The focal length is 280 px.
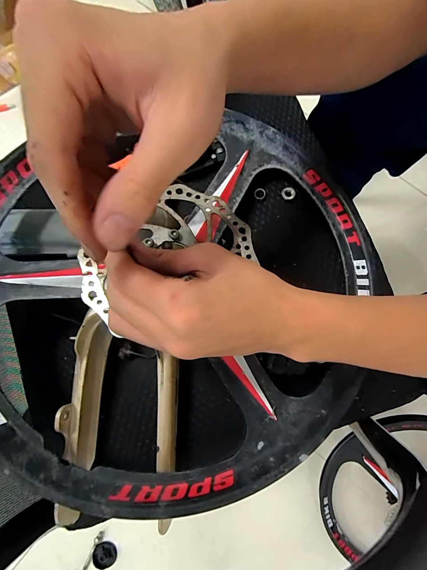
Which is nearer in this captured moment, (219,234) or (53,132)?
(53,132)

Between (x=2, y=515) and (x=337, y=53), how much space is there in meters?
0.488

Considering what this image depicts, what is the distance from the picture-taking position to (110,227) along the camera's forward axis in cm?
12.9

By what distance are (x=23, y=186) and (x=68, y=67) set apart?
253 mm

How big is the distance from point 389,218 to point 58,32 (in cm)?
105.2

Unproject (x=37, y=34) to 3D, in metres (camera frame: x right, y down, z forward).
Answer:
(-0.059, -0.086, 0.113)

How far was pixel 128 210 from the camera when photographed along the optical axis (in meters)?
0.130

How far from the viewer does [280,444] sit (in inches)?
9.33

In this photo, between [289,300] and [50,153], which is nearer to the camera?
[50,153]

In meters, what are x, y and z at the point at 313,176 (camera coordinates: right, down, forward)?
(0.122, -0.126, 0.325)

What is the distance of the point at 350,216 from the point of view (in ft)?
0.989

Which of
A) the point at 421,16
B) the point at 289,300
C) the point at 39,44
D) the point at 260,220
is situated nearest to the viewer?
the point at 39,44

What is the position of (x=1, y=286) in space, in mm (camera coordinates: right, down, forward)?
(-191, 4, 289)

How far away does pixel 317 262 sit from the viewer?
1.134 feet

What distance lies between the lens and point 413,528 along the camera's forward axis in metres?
0.112

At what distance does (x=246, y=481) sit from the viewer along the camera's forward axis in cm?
22.4

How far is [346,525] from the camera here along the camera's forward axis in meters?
0.602

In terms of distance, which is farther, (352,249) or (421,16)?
(352,249)

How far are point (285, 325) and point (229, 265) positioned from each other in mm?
53

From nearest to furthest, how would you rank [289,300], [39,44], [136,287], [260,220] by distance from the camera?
1. [39,44]
2. [136,287]
3. [289,300]
4. [260,220]

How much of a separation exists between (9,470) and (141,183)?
0.808 ft

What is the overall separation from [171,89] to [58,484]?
281 millimetres

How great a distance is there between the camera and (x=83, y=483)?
23.2 cm
